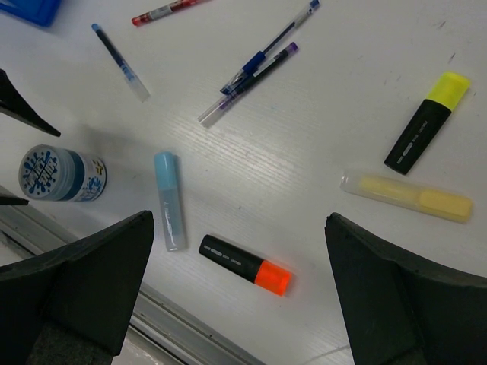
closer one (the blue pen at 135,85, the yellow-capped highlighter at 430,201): the yellow-capped highlighter
